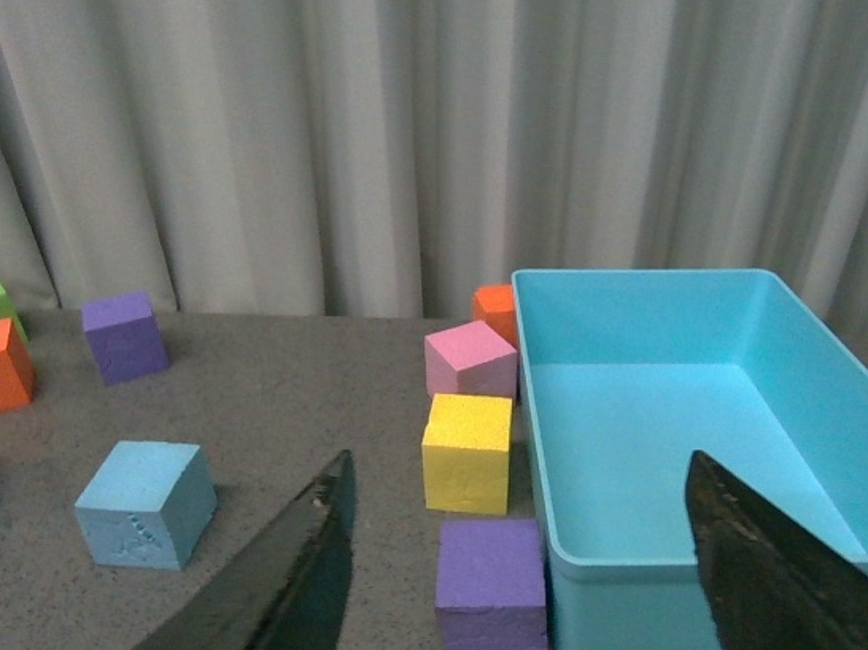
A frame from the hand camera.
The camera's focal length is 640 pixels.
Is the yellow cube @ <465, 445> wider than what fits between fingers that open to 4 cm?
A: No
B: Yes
B: Yes
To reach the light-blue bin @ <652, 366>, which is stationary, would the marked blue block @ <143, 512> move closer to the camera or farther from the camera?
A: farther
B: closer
A: farther
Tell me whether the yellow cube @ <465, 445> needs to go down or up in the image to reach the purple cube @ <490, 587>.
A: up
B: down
B: down
